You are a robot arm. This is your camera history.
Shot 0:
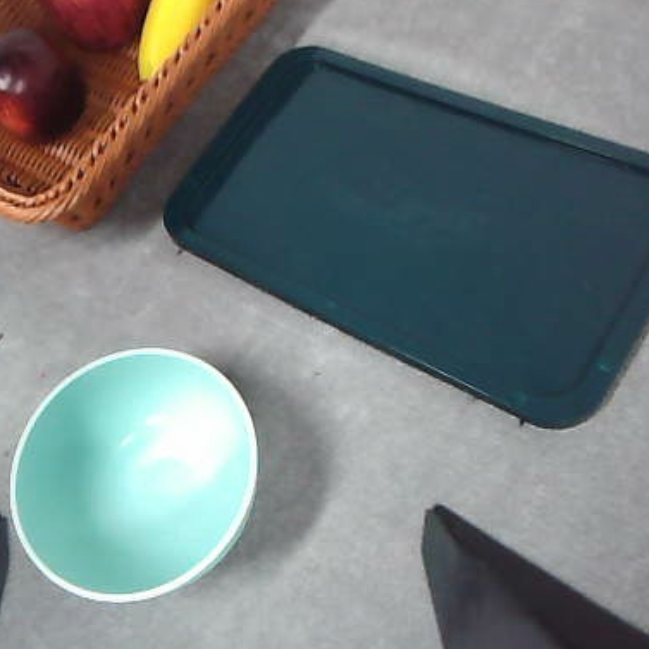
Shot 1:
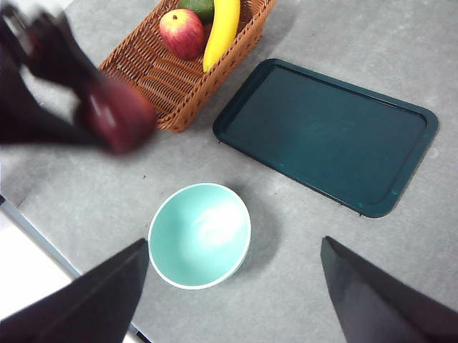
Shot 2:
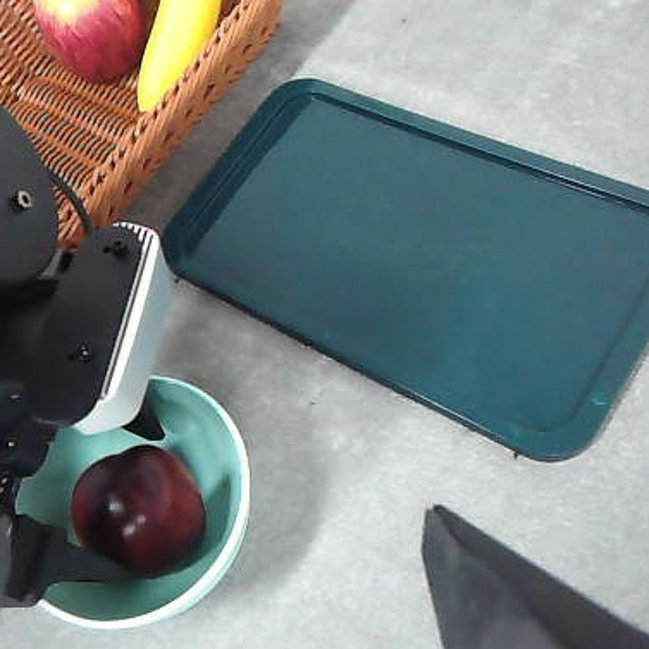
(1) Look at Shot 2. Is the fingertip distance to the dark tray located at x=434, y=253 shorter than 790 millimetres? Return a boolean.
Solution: true
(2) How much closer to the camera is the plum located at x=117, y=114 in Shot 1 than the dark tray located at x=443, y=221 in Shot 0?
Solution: 207 millimetres
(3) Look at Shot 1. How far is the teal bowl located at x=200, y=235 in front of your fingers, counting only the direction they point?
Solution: 250 millimetres
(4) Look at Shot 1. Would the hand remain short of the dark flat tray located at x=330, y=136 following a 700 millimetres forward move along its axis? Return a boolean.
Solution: false
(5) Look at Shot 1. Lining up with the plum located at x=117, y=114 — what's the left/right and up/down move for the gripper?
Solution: left by 82 millimetres, then up by 27 millimetres
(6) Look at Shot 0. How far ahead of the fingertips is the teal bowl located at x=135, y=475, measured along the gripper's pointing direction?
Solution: 253 millimetres
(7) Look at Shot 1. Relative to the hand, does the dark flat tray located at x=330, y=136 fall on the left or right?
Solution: right
